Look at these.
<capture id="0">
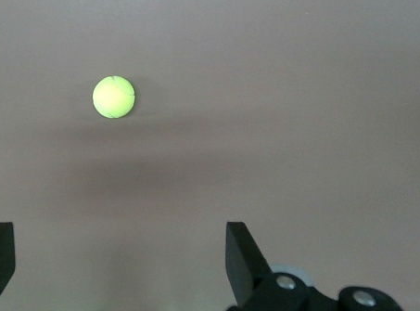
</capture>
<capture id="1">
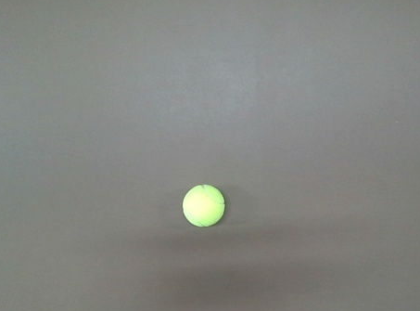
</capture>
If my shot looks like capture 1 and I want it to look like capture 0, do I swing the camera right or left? Right
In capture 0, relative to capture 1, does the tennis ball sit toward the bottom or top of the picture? Top
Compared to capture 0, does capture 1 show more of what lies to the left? Yes
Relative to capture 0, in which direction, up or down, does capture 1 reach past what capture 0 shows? Up
